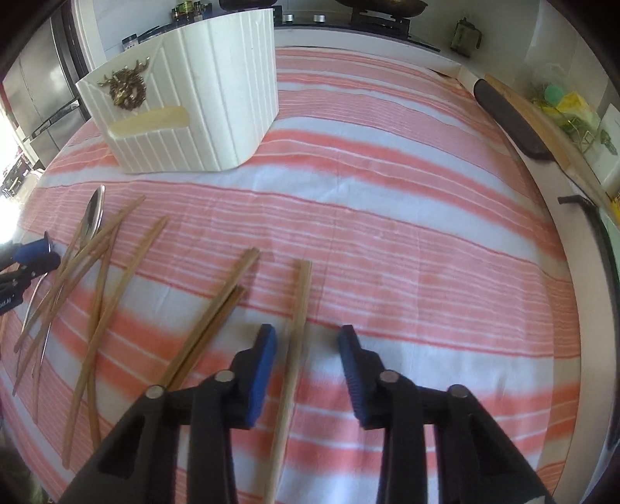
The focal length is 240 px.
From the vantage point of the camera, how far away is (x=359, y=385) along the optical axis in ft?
0.25

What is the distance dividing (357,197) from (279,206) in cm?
5.5

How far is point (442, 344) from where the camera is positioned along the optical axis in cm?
11.8

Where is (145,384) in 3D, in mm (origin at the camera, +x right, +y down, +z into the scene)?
(-96, 69, 106)

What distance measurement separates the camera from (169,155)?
158 millimetres

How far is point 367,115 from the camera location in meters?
0.21

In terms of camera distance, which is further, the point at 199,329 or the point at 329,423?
the point at 199,329

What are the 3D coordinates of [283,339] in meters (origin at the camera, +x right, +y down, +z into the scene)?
(-0.012, 0.037, 0.122)

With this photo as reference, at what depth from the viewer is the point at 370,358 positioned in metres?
0.09

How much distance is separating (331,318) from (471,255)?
11.4 cm

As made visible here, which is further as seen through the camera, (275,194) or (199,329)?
(275,194)

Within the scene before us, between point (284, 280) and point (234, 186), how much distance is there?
0.09 metres

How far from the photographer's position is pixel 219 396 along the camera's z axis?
6.5 cm

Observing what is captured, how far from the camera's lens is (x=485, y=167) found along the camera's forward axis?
0.19 m

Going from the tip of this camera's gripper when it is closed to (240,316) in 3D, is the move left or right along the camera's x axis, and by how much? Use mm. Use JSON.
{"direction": "left", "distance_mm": 37}

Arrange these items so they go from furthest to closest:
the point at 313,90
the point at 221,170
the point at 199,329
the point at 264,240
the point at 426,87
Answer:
the point at 426,87
the point at 313,90
the point at 221,170
the point at 264,240
the point at 199,329

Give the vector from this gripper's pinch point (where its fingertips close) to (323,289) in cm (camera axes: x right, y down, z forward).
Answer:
(0.9, -2.4, 0.4)

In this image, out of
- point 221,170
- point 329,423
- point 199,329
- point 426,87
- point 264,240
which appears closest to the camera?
point 329,423

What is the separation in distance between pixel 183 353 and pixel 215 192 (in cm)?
11.6

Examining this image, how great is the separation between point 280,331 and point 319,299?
0.090 feet

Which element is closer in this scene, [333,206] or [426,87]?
[333,206]

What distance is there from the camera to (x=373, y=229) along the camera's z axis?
0.15 metres

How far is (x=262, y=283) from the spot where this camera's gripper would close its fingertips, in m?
0.04

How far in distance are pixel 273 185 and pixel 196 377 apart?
13.7 cm

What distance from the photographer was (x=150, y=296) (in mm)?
130

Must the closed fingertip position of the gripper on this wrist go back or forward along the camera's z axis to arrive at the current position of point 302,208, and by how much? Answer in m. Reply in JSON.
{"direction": "forward", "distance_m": 0.028}

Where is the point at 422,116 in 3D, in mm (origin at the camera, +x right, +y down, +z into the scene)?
(142, -185, 222)
